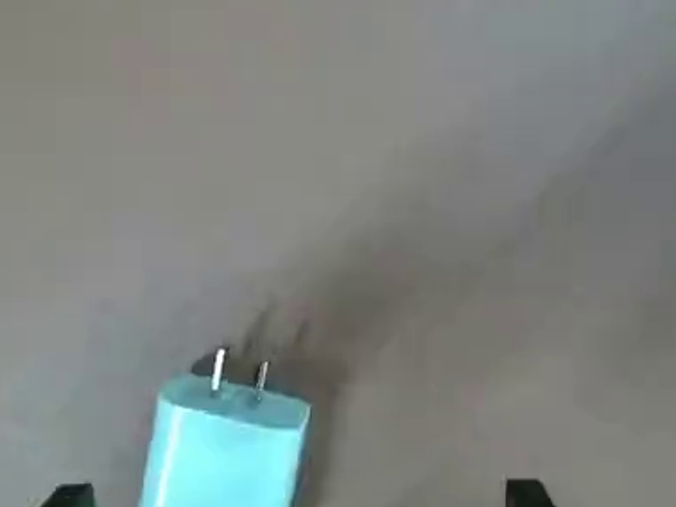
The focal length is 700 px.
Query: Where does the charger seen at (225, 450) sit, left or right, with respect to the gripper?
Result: Left!
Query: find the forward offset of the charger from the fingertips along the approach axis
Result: 3.3cm along the approach axis.
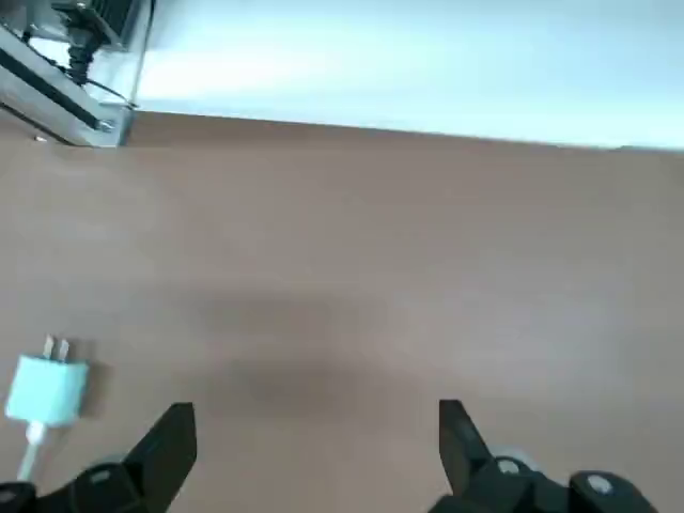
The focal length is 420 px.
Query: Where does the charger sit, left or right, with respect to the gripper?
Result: Left!
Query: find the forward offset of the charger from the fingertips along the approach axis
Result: 14.0cm along the approach axis.
